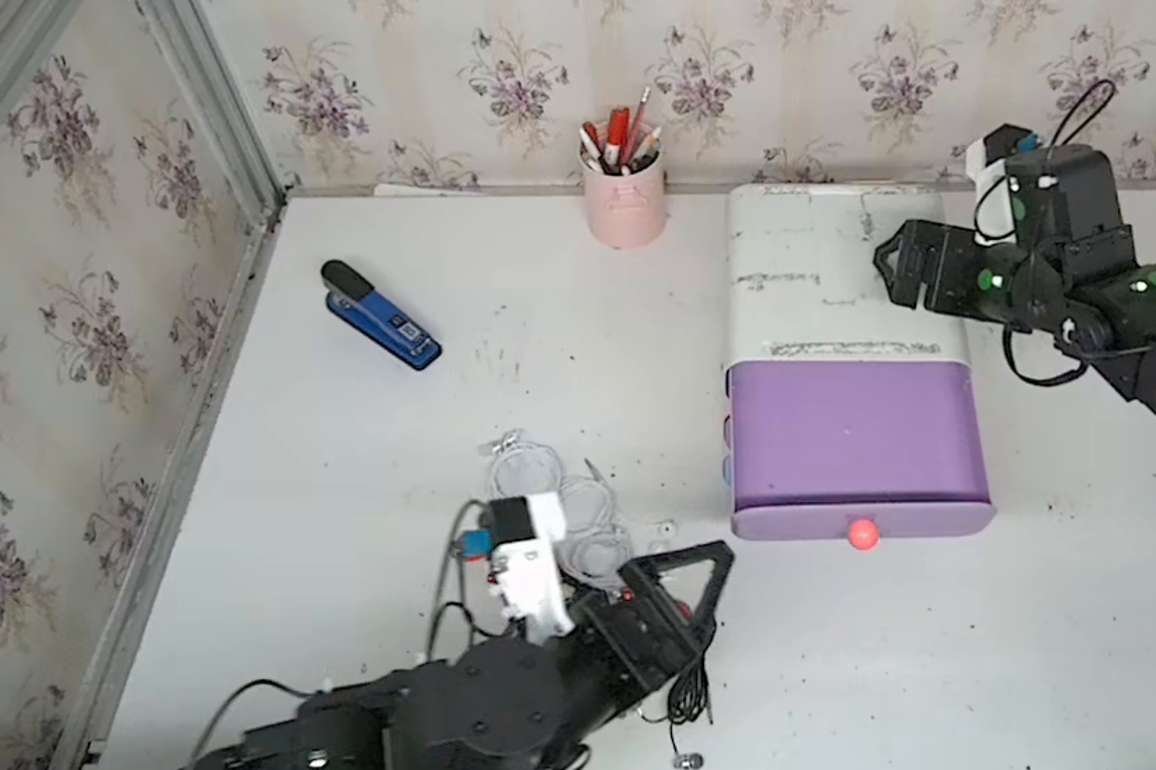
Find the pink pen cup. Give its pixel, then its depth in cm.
(626, 205), 111.6 cm
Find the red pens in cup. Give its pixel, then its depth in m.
(615, 145), 1.131 m
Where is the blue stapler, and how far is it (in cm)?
(353, 299), 107.1 cm
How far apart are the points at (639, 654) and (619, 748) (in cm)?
31.5
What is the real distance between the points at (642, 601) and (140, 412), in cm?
68.8
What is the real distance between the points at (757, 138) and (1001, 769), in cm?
71.6
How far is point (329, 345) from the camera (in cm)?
109.3
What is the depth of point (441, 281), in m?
1.284
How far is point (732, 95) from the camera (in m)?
1.180
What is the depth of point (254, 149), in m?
1.195
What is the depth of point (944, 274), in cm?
74.7
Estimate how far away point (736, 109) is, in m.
1.187
